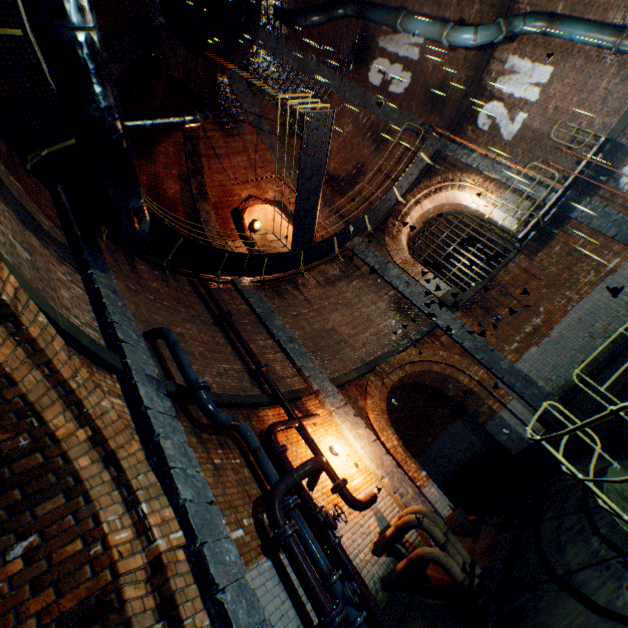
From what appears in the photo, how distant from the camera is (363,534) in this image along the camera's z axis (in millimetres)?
6003

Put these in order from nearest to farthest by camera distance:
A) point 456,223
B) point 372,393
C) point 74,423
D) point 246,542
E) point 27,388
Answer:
point 27,388 → point 74,423 → point 246,542 → point 372,393 → point 456,223

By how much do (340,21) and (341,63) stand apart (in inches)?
53.4

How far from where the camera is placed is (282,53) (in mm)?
13600

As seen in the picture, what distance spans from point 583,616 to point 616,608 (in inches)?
13.9

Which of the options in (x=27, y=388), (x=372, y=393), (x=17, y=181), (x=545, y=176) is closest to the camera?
(x=27, y=388)

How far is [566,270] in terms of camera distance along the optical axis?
1041 cm

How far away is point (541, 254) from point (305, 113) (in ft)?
29.4

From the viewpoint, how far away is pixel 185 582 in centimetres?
248

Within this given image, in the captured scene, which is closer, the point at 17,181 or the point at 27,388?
the point at 27,388

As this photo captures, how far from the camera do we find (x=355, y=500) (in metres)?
5.97

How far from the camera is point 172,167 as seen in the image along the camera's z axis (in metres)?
12.3

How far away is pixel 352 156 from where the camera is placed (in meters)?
14.9

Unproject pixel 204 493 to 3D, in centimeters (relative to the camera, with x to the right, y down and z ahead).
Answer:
(-120, 198, 354)

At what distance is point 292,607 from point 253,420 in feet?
10.4

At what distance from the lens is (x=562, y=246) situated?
34.5ft

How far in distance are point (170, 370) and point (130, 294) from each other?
2042 millimetres

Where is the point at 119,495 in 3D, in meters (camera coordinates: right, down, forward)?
(-1.55, 1.45, 2.57)

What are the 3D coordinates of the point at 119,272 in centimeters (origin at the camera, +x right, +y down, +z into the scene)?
(-412, -88, 681)

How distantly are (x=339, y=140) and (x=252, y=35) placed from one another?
526cm

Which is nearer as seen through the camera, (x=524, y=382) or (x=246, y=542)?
(x=246, y=542)

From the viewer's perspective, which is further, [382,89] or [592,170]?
[382,89]

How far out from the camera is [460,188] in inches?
497
